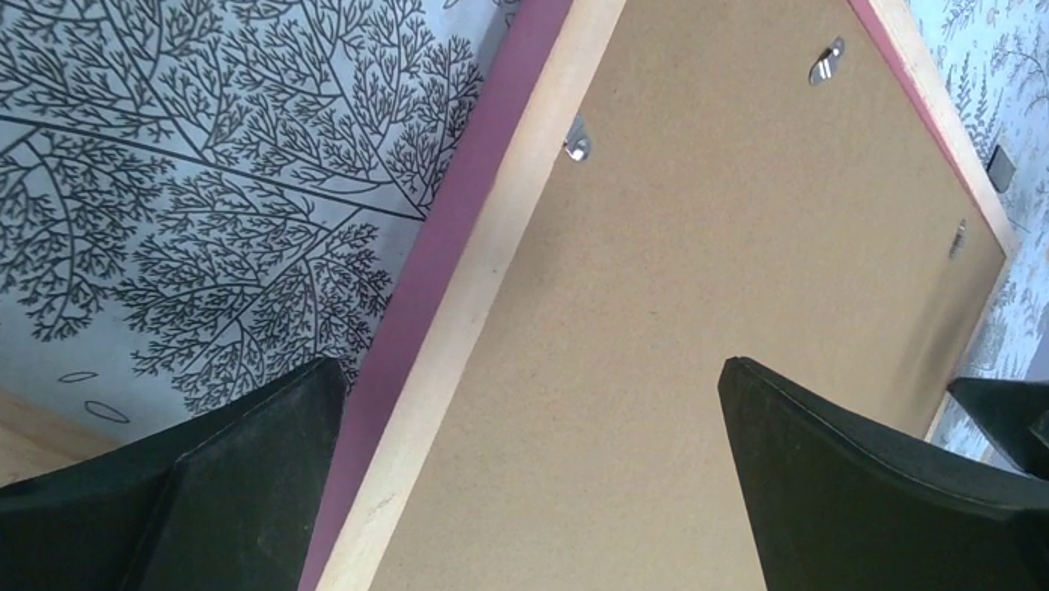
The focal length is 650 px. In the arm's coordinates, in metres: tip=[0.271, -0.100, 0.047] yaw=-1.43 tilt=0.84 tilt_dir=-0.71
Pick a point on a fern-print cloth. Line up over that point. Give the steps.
Fern-print cloth: at (192, 80)
Spot straight below the gripper: (476, 330)
Error right in the image ~ -0.054 m
Error up in the image ~ 0.062 m
Image right, in the arm's axes = (cos(yaw), sin(yaw)) = (cos(-1.43), sin(-1.43)) = (0.140, -0.990)
Image up, in the arm's axes = (-sin(yaw), cos(yaw)) = (0.990, 0.140)
Move = error right * image right + error up * image up = -0.054 * (0.140, -0.990) + 0.062 * (0.990, 0.140) = (0.054, 0.062) m
Goal = tip + move = (0.271, -0.100) + (0.054, 0.062) = (0.325, -0.038) m
Length of the move = sqrt(0.054**2 + 0.062**2) = 0.082 m
Lined up before moving (within 0.02 m)? 0.082 >= 0.02, so no
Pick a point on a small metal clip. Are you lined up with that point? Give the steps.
Small metal clip: at (826, 65)
Spot straight below the gripper: (476, 330)
Error right in the image ~ 0.158 m
Error up in the image ~ 0.061 m
Image right, in the arm's axes = (cos(yaw), sin(yaw)) = (cos(-1.43), sin(-1.43)) = (0.140, -0.990)
Image up, in the arm's axes = (-sin(yaw), cos(yaw)) = (0.990, 0.140)
Move = error right * image right + error up * image up = 0.158 * (0.140, -0.990) + 0.061 * (0.990, 0.140) = (0.083, -0.148) m
Goal = tip + move = (0.271, -0.100) + (0.083, -0.148) = (0.354, -0.248) m
Length of the move = sqrt(0.083**2 + (-0.148)**2) = 0.170 m
Lined up (within 0.02 m)? 0.170 >= 0.02, so no
